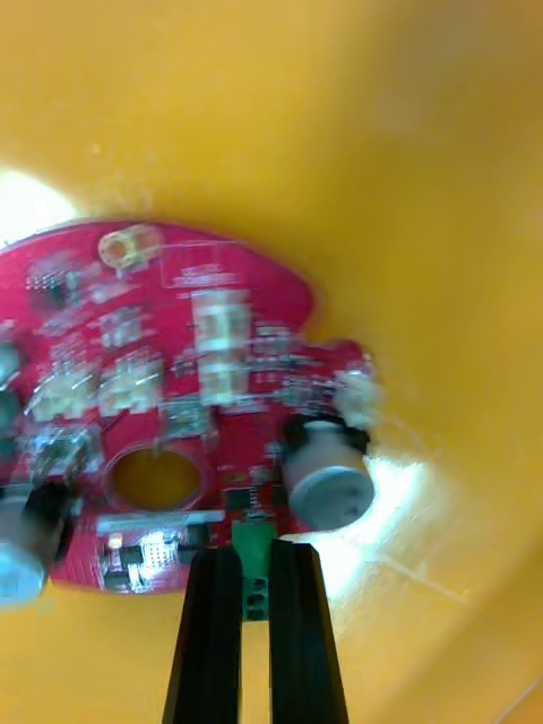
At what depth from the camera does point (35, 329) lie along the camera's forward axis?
0.084m

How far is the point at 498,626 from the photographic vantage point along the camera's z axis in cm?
12.9

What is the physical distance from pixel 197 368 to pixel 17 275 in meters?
0.037

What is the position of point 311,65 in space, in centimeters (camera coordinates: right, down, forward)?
(0.9, -5.2, 8.0)

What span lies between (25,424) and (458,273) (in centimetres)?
9.5

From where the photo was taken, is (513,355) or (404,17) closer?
(404,17)

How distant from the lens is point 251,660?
0.403ft

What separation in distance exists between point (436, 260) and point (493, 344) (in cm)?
2.5

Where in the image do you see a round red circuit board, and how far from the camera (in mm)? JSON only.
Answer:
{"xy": [170, 372], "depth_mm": 90}

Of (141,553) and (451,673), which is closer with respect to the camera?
(141,553)

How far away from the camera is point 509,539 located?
12.0cm

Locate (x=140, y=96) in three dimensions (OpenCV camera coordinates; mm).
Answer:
(-21, -45, 78)

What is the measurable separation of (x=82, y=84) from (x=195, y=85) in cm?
2.0

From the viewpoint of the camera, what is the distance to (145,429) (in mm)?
92

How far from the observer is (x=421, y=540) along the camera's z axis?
0.116m

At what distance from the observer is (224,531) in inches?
3.96

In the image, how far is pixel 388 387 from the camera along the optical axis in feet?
0.333
